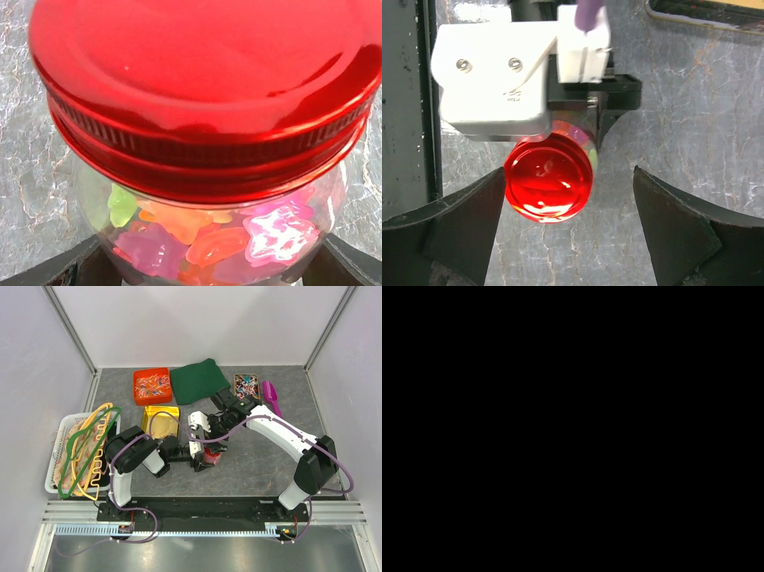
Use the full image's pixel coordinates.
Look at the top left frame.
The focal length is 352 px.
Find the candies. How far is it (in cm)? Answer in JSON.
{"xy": [195, 245], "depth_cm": 6.9}
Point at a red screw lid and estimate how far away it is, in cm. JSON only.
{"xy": [209, 67], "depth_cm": 5.3}
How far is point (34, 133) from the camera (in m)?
0.222
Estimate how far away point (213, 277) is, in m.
0.076
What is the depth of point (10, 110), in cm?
23.4
